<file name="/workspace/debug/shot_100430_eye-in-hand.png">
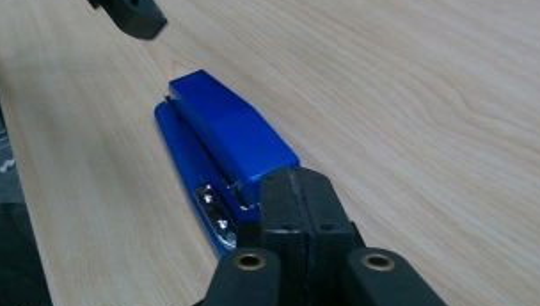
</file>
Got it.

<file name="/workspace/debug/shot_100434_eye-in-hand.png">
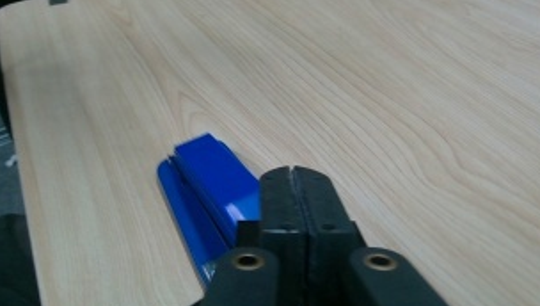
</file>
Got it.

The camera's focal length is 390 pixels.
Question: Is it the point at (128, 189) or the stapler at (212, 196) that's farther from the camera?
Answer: point at (128, 189)

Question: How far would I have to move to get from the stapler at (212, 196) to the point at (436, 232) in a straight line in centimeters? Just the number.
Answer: 12.5

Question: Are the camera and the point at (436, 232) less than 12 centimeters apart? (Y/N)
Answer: N.

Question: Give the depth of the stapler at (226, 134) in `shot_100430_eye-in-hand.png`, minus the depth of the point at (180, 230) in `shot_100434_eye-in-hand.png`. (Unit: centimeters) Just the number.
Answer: -5.6

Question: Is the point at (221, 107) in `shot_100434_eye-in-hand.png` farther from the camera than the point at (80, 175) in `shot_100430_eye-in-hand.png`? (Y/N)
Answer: Y.

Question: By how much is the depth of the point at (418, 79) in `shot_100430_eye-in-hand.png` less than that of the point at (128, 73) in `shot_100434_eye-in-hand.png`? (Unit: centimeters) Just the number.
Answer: 7.2

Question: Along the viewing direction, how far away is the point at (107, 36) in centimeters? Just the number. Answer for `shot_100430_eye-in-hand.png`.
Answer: 33.8

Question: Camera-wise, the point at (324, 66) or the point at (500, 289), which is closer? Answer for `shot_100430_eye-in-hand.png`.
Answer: point at (500, 289)

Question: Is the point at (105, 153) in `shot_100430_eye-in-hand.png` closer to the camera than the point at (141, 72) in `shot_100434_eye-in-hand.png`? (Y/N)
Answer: Y.

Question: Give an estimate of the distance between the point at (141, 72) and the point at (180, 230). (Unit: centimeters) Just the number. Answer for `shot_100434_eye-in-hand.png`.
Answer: 17.5

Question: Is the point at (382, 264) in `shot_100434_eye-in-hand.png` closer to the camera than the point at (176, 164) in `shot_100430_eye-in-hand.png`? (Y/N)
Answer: Y.

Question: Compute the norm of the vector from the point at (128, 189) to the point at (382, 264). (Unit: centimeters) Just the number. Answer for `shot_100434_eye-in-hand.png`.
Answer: 20.4

